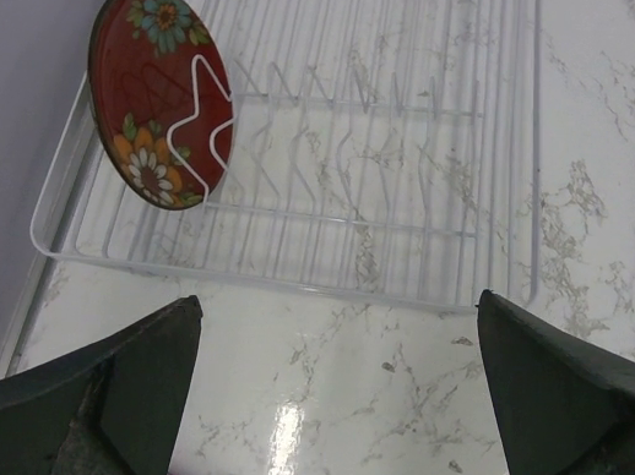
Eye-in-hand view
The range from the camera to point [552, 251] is 387 mm.
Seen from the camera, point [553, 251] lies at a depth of 387 mm.
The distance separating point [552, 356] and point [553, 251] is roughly 330 mm.
